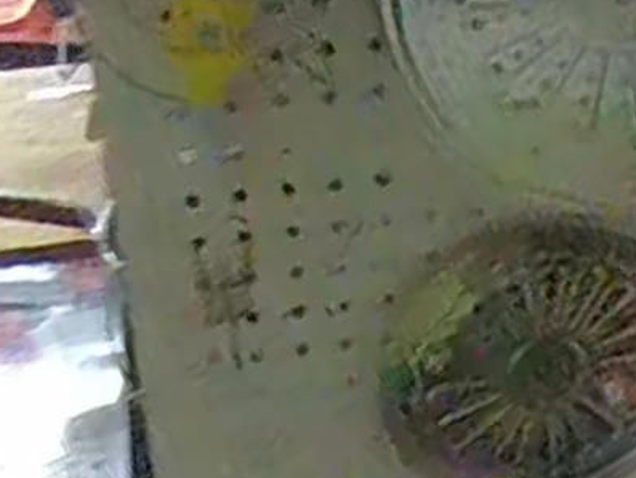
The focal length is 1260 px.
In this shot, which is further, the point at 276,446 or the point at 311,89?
the point at 276,446

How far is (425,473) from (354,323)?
0.16 meters

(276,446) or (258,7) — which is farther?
(276,446)

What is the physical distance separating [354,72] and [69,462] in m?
0.48

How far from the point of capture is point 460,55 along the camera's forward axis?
2.420 ft

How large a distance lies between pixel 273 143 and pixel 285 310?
0.13 metres

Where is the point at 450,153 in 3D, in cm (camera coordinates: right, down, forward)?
(8.9, -5.7, 83.4)

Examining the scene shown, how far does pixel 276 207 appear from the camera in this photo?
87.1cm

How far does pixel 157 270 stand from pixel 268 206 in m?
0.09

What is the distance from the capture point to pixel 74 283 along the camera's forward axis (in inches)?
55.42

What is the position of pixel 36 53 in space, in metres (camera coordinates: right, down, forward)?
(-0.505, -0.332, 2.265)

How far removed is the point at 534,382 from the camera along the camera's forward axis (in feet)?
3.19

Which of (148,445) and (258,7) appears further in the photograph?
(148,445)

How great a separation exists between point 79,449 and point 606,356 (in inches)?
18.81

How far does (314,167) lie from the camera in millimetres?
867

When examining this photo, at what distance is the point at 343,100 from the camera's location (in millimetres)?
855

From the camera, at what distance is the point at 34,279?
1.39m

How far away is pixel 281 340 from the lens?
0.92 m

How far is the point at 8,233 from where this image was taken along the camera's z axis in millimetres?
1399

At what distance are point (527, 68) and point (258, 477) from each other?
423mm

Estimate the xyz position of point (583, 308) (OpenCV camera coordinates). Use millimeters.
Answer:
(200, 52, 939)
